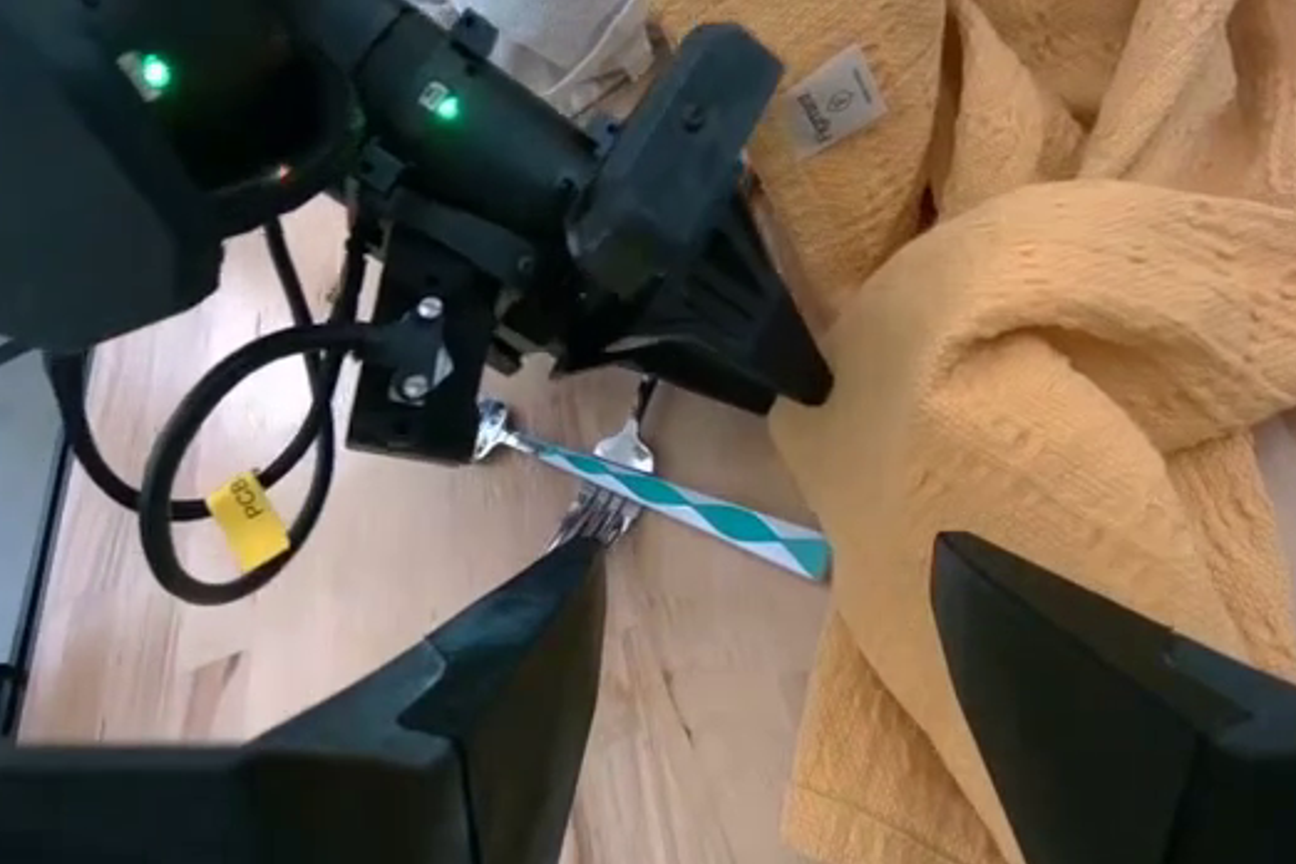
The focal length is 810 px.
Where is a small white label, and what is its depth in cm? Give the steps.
Location: (832, 103)
Opposite edges: (790, 123), (873, 78)
Size in the image = sqrt((873 - 790)^2 + (123 - 78)^2) = 94 px
Physical size: about 2.7 cm
Distance from the camera = focal length * physical size / size in the image = 810 * 2.7 / 94 = 23.3 cm
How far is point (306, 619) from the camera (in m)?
0.349
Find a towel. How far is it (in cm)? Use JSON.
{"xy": [1148, 214], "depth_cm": 19.8}
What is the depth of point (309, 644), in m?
0.343
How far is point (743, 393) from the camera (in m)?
0.280
